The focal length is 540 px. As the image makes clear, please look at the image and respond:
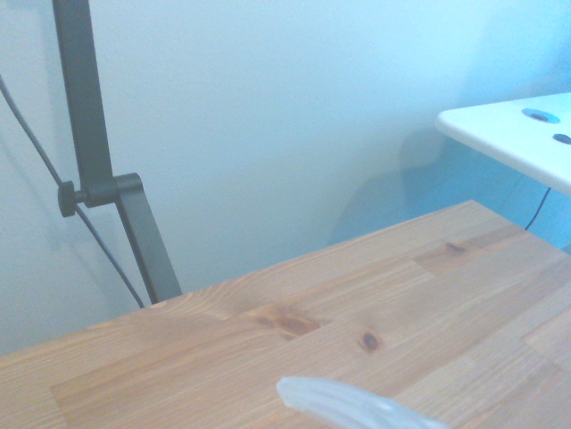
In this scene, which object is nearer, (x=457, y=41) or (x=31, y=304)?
(x=31, y=304)

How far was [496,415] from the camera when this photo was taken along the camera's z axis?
15.84 inches

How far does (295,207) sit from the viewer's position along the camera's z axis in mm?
993

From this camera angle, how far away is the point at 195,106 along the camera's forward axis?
74.3 centimetres

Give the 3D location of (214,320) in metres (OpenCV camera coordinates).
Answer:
(-0.056, 0.082, 0.443)

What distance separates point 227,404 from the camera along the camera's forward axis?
0.372 metres

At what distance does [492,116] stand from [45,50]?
0.777m

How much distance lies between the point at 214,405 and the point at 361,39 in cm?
66.3

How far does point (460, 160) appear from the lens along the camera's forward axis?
1254 millimetres

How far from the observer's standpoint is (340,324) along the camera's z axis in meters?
0.463

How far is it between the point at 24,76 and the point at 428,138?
2.599 feet

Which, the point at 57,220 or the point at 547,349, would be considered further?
the point at 57,220

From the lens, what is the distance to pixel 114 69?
2.121 ft

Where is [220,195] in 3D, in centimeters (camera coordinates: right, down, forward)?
(-9.9, -4.1, 86.3)

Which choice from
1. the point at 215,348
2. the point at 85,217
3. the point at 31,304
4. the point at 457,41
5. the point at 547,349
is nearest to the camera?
the point at 215,348

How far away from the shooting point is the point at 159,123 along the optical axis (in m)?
0.724

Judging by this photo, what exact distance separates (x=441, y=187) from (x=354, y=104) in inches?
17.16

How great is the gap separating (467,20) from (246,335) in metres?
0.807

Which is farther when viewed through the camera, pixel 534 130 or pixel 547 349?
pixel 534 130

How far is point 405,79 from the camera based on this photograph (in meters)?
0.979

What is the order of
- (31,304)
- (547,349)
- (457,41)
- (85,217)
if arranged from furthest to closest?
1. (457,41)
2. (31,304)
3. (85,217)
4. (547,349)

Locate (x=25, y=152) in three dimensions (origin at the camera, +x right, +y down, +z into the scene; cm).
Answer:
(-30.0, -8.0, 63.5)

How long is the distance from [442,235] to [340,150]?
15.27 inches
